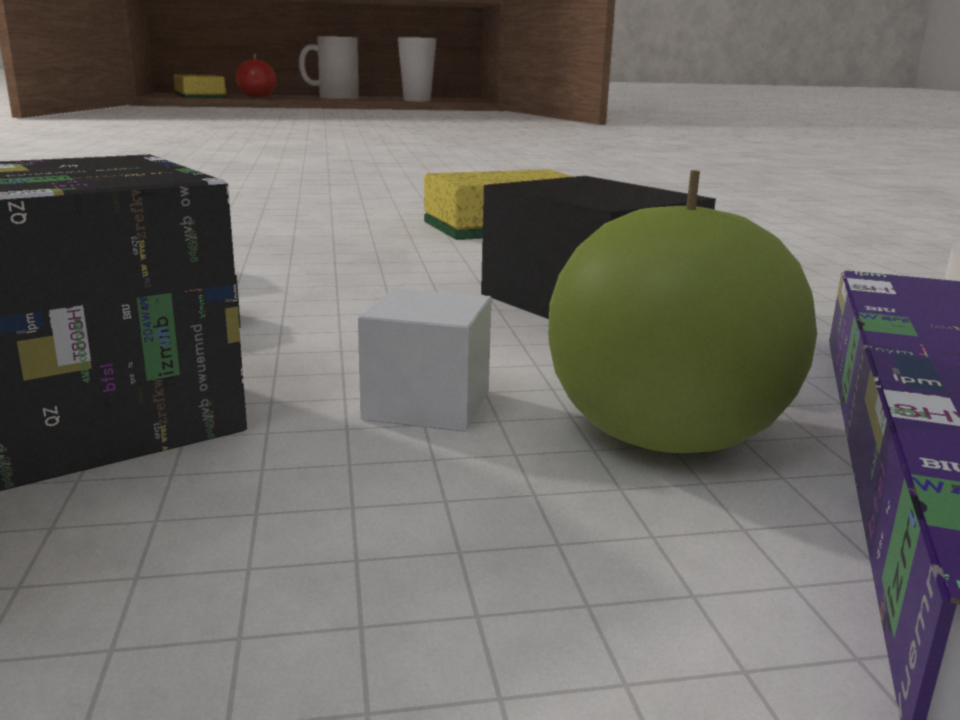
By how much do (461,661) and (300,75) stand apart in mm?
1692

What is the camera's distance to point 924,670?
0.13 metres

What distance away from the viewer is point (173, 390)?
22.7 cm

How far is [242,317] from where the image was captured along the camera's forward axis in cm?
34.6

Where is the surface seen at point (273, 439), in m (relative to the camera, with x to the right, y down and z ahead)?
(-0.059, 0.023, 0.239)

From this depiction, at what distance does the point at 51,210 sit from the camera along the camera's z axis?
0.20 metres

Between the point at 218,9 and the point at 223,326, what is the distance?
5.251ft

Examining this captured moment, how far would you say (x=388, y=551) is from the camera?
187 mm

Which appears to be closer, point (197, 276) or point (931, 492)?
point (931, 492)

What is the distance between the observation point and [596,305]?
8.33 inches

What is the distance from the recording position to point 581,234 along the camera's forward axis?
32.9 cm

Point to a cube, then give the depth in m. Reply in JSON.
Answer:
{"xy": [424, 358], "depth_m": 0.242}

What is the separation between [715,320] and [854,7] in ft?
13.32

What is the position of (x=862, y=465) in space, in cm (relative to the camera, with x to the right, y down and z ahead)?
(9.9, 2.7, 21.6)

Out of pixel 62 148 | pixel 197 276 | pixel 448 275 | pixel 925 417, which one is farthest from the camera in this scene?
pixel 62 148

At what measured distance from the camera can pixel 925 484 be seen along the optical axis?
16.1cm

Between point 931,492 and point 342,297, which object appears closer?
point 931,492
